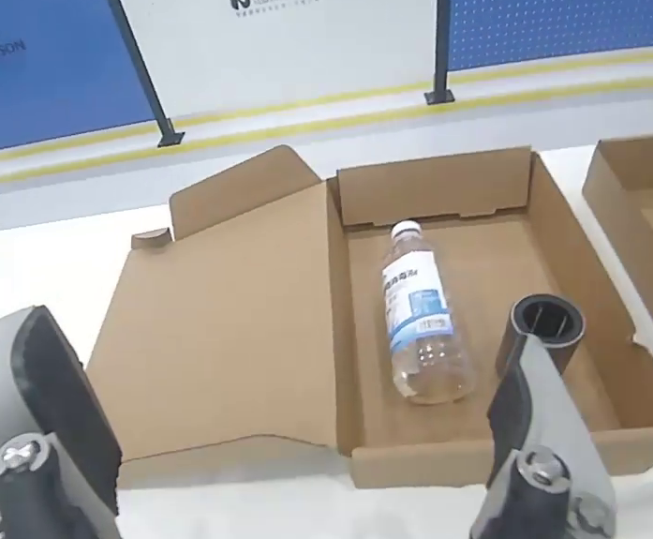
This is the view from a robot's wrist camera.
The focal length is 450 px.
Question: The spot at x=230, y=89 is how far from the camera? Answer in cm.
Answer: Approximately 243.8cm.

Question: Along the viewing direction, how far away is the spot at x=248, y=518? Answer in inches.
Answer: Approximately 12.7in.

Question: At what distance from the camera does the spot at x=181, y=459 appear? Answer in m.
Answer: Approximately 0.292m.

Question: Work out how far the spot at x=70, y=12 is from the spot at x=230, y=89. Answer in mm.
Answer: Approximately 843mm.

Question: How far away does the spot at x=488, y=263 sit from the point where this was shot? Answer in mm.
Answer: Approximately 472mm.

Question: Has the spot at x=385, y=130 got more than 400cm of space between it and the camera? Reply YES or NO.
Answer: NO.

